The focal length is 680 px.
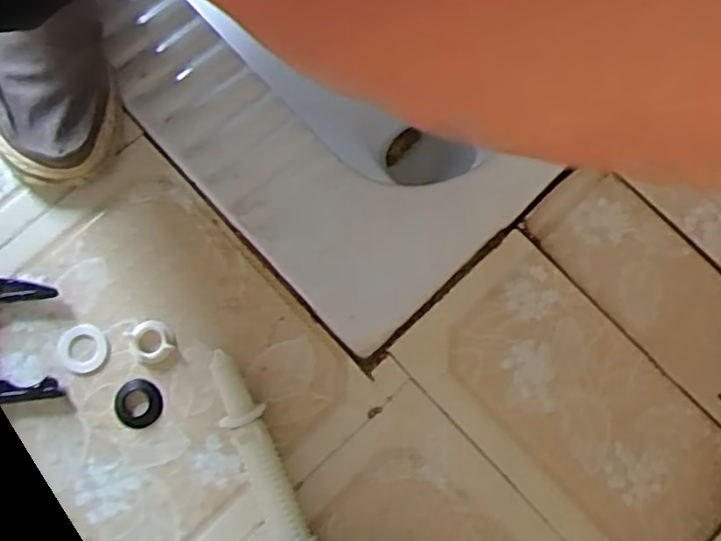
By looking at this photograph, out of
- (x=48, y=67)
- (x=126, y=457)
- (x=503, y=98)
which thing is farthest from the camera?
(x=48, y=67)

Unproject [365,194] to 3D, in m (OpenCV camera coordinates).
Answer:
(0.004, -0.066, 0.593)

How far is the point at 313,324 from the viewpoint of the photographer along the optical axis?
54.2cm

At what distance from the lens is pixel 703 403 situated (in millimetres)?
542

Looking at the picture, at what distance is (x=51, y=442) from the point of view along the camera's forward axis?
0.505 metres

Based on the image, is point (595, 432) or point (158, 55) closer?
point (595, 432)

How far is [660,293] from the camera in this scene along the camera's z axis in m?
0.561

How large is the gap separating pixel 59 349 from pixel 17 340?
0.126 feet

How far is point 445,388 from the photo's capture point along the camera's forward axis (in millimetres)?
534

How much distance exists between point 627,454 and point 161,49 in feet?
1.714

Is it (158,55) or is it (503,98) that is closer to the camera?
(503,98)

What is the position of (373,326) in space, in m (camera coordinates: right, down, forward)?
(0.010, 0.045, 0.555)

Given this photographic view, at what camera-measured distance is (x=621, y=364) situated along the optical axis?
54.7cm

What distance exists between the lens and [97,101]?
56.3 cm

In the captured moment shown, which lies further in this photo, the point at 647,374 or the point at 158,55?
the point at 158,55

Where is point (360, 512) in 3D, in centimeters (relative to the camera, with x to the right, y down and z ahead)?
(0.0, 18.0, 50.8)

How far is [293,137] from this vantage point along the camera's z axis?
1.912ft

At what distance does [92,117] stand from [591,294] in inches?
17.02

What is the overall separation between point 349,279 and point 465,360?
116 millimetres

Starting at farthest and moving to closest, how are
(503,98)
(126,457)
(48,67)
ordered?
(48,67) > (126,457) > (503,98)

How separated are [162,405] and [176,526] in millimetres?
88

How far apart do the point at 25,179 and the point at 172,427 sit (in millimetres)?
235

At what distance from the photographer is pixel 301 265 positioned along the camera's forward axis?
0.553 meters
